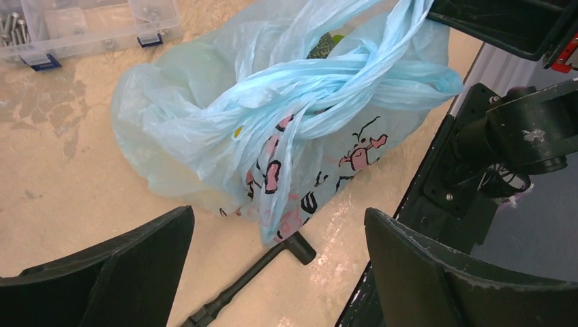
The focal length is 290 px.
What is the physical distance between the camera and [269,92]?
0.559ft

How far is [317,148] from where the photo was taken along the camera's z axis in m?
0.217

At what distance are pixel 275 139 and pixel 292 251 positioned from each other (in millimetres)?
206

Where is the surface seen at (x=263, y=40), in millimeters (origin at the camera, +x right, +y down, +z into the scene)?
(-22, -93, 216)

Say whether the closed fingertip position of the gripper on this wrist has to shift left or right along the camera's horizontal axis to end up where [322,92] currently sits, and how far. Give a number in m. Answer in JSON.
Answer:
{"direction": "right", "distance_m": 0.025}

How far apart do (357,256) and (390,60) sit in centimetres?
26.6

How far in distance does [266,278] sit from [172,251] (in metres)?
0.244

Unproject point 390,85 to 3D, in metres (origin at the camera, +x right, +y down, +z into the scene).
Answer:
(0.064, -0.053, 0.194)

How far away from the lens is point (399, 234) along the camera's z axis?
104 mm

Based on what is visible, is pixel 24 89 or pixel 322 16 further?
pixel 24 89

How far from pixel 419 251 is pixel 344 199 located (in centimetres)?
29.0

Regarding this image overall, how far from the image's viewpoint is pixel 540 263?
40.5 cm

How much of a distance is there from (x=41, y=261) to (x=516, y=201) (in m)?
0.600

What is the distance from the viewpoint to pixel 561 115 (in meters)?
0.275

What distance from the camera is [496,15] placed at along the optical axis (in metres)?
0.156

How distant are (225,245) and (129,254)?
10.33 inches

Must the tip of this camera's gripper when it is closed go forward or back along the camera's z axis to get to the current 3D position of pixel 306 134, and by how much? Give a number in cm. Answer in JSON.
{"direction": "forward", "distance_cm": 2.4}

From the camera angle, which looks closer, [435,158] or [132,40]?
[132,40]

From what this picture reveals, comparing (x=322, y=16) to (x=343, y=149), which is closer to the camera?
(x=322, y=16)

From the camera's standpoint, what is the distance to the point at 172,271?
0.399 feet

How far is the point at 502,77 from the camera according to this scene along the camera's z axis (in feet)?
1.487

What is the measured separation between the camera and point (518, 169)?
308mm

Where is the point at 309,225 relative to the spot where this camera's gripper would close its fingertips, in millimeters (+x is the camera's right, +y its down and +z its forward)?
(28, 49, 216)

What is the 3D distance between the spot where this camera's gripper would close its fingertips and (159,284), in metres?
0.061

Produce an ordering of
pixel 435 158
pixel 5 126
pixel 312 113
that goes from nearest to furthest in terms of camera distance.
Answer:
pixel 312 113, pixel 5 126, pixel 435 158

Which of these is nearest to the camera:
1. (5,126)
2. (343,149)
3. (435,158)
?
(343,149)

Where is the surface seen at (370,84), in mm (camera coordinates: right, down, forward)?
(45, -48, 172)
